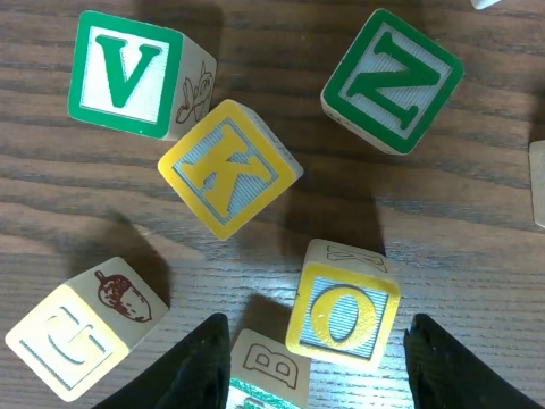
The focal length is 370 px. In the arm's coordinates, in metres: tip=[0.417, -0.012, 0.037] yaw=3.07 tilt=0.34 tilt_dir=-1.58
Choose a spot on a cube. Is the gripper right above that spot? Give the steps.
Cube: at (349, 291)
Going straight down, the gripper lands at: (312, 312)
Gap right in the image ≈ 0.011 m
Gap up in the image ≈ 0.007 m
Image right, in the arm's axes = (cos(yaw), sin(yaw)) = (cos(3.07), sin(3.07)) = (-0.997, 0.072)
Image up, in the arm's axes = (-sin(yaw), cos(yaw)) = (-0.072, -0.997)
Move = gap right × image right + gap up × image up = 0.011 × (-0.997, 0.072) + 0.007 × (-0.072, -0.997) = (-0.011, -0.006) m
Goal = tip + move = (0.417, -0.012) + (-0.011, -0.006) = (0.406, -0.018) m
Distance to move = √((-0.011)² + (-0.006)²) = 0.013 m
Lined up (within 0.02 m)? 0.013 < 0.02, so yes
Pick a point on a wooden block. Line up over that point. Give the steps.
Wooden block: at (229, 168)
Going straight down, the gripper lands at: (312, 312)
Gap right in the image ≈ -0.024 m
Gap up in the image ≈ 0.042 m
Image right, in the arm's axes = (cos(yaw), sin(yaw)) = (cos(3.07), sin(3.07)) = (-0.997, 0.072)
Image up, in the arm's axes = (-sin(yaw), cos(yaw)) = (-0.072, -0.997)
Move = gap right × image right + gap up × image up = -0.024 × (-0.997, 0.072) + 0.042 × (-0.072, -0.997) = (0.021, -0.044) m
Goal = tip + move = (0.417, -0.012) + (0.021, -0.044) = (0.438, -0.056) m
Distance to move = √(0.021² + (-0.044)²) = 0.049 m
Already lined up (within 0.02 m)? 0.049 ≥ 0.02, so no
